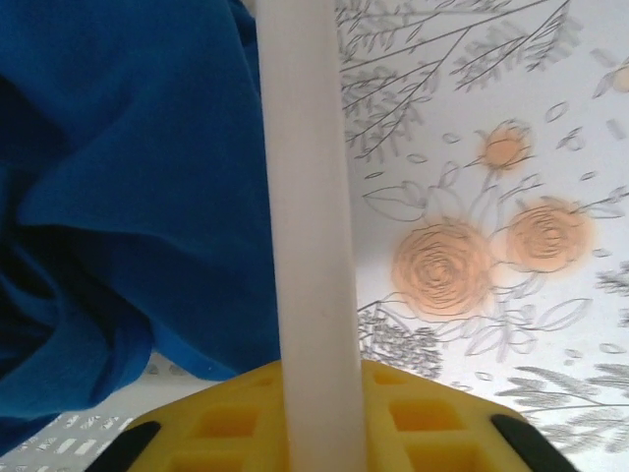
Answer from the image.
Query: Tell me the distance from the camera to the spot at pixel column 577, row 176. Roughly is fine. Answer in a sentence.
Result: The spot at pixel column 577, row 176 sits about 15 centimeters away.
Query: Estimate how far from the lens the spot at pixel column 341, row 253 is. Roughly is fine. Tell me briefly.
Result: Close to 6 centimeters.
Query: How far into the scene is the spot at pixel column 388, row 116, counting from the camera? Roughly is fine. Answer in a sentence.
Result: I'd say 16 centimeters.
